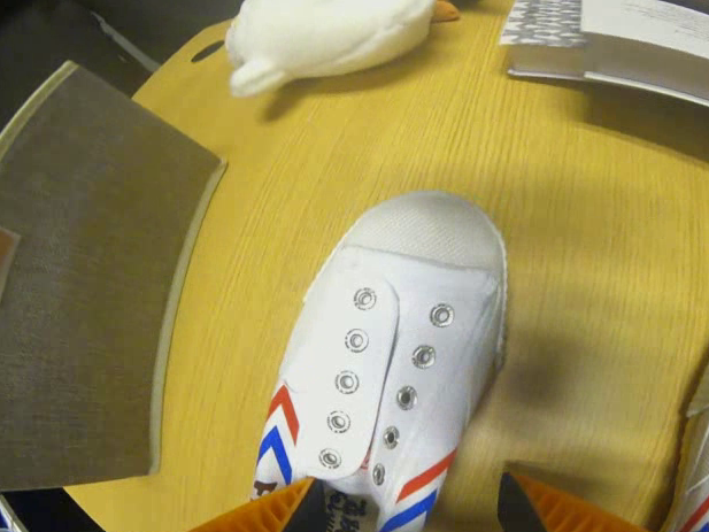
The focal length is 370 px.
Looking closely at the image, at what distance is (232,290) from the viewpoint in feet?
0.784

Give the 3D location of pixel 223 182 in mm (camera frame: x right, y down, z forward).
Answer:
(-106, -80, 278)

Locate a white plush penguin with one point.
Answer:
[343,9]

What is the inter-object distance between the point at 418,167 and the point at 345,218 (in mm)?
57

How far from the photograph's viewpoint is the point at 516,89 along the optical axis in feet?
0.707

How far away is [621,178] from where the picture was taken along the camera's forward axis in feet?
0.554

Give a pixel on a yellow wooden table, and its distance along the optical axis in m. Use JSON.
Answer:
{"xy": [584, 251], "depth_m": 0.165}

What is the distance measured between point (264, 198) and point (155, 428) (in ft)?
0.705

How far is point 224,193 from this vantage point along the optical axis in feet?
0.897

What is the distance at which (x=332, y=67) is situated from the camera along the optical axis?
0.235 metres

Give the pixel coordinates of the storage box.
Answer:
(61, 297)

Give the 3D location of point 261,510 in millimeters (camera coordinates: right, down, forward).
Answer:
(-38, 95, 100)

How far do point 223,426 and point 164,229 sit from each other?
6.33 inches

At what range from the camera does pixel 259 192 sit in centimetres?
25.8

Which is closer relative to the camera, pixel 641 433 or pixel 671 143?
pixel 641 433

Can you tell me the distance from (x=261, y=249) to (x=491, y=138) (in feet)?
0.545

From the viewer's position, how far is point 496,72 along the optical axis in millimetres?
226

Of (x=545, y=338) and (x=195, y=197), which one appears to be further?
(x=195, y=197)

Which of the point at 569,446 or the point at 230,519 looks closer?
the point at 230,519

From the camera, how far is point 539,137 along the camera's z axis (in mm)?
196
